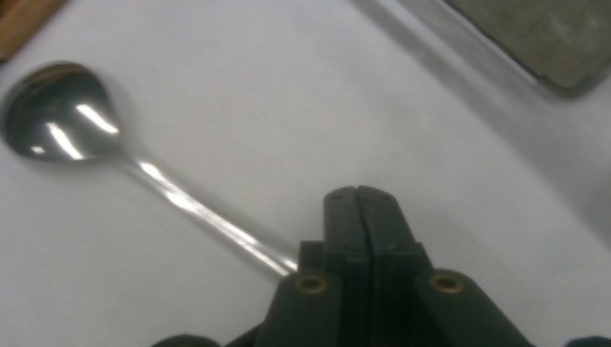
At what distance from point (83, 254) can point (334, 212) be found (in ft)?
0.29

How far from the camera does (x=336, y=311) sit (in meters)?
0.06

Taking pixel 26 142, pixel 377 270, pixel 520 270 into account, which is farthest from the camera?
pixel 26 142

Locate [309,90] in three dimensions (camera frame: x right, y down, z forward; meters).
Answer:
(0.002, -0.029, 0.143)

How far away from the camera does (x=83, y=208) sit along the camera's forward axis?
0.13 meters

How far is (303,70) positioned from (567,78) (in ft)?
0.30

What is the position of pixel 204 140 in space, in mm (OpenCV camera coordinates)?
(-35, -11, 139)

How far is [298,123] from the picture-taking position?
0.457 feet

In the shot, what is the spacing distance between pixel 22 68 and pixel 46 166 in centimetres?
4.2

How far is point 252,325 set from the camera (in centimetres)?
11.9

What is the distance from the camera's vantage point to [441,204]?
0.13m

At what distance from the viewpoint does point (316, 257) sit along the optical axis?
83 mm

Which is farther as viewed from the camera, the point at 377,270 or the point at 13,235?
the point at 13,235

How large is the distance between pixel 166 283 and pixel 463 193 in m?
0.10

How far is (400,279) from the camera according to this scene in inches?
2.91

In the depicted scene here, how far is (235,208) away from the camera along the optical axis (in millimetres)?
131

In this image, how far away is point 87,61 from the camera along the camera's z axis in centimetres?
15.2

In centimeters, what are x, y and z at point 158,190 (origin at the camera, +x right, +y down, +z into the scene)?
(-4.9, 0.6, 13.5)

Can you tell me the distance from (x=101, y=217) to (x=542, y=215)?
0.14m

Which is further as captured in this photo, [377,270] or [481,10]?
[481,10]

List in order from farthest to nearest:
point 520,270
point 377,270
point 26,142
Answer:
point 26,142 → point 520,270 → point 377,270
